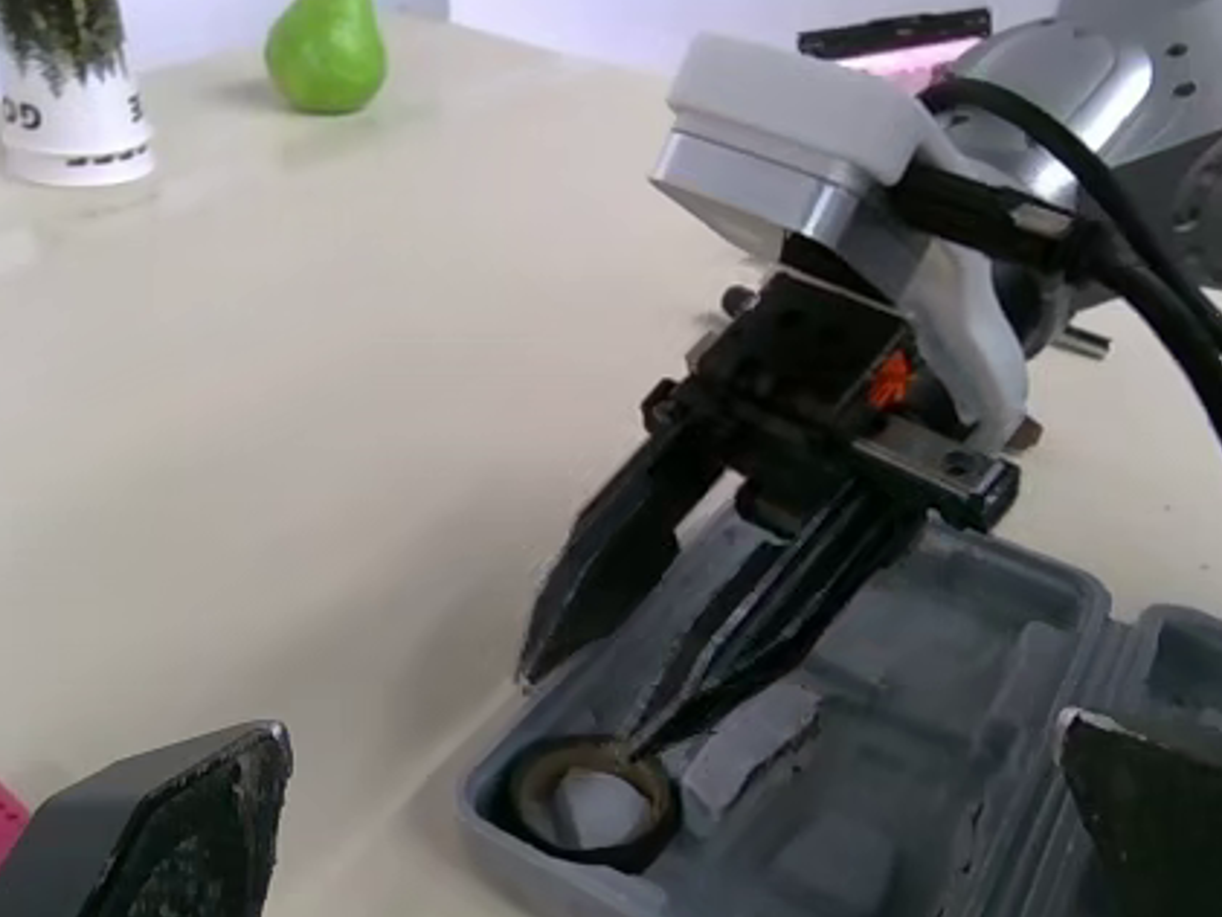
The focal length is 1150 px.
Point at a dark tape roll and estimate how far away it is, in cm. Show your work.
Position in the image: (547, 761)
Edges: (503, 785), (680, 816)
Apparent size = sqrt((680 - 503)^2 + (816 - 785)^2) = 180 px
True size: about 4.4 cm
Depth = focal length * true size / apparent size = 1150 * 4.4 / 180 = 28.1 cm
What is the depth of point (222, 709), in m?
0.320
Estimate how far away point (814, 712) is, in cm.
30.9
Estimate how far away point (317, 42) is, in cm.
73.0
